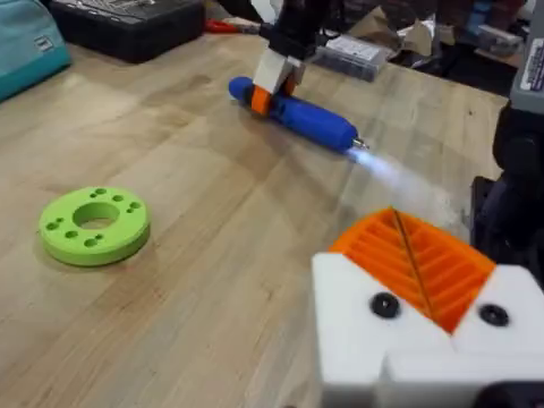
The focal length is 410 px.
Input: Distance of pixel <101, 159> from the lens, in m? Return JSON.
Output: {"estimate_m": 0.471}
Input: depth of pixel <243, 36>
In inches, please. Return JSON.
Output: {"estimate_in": 34.5}
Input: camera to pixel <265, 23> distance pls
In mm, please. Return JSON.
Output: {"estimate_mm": 527}
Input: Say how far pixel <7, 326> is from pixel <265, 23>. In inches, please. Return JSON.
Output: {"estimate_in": 16.8}
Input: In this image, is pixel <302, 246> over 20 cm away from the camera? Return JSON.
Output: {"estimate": true}
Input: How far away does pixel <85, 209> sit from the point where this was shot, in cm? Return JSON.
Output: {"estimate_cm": 38.2}
